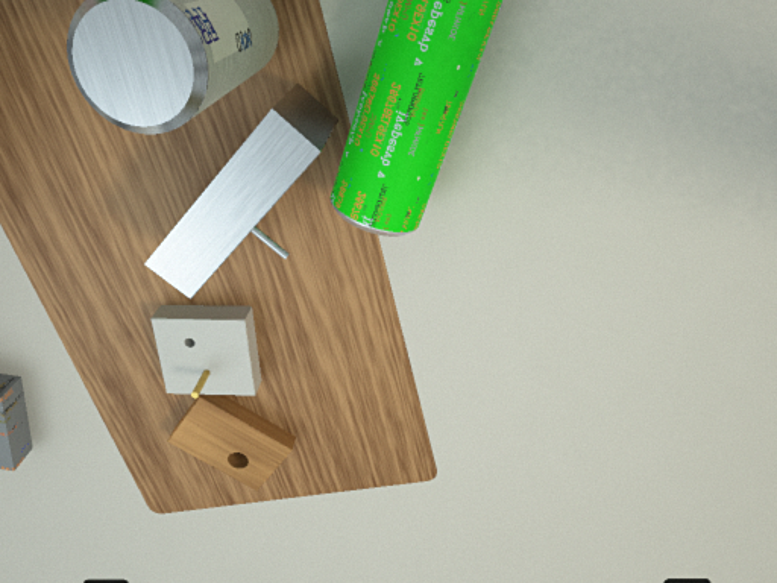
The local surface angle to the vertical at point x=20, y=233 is 90 degrees.
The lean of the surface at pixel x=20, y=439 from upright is 0 degrees.
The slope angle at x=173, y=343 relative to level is 0 degrees.
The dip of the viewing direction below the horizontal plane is 62 degrees.
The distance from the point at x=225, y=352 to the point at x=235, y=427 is 7 cm.
